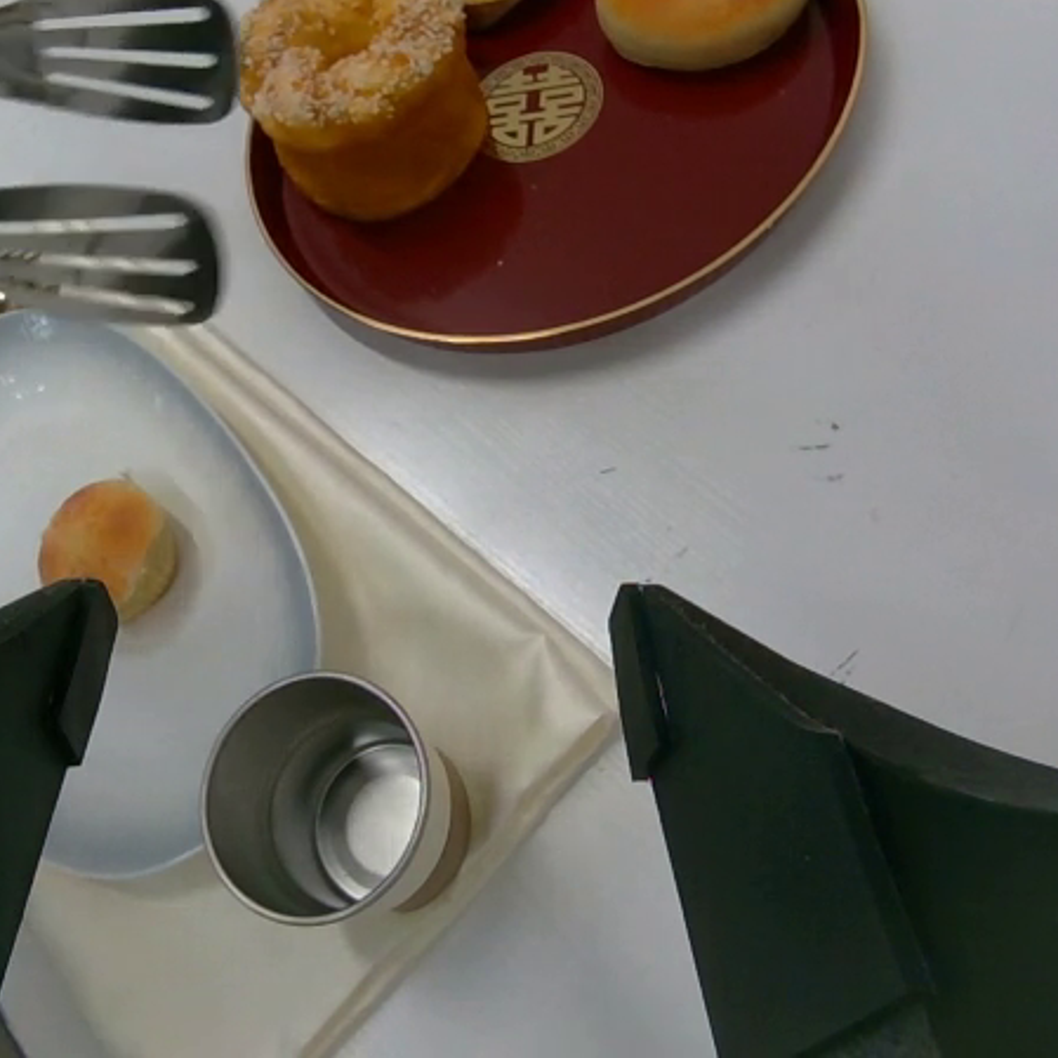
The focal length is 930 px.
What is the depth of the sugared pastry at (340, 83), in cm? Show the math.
Physical span ≈ 10.7 cm
Edge pixels: (242, 104), (468, 56)
Span in pixels = sqrt((468 - 242)^2 + (104 - 56)^2) = 231 px
Depth = focal length * physical span / span in pixels = 930 * 10.7 / 231 = 43.1 cm
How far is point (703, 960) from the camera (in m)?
0.11
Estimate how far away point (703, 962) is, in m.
0.11
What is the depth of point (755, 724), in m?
0.09
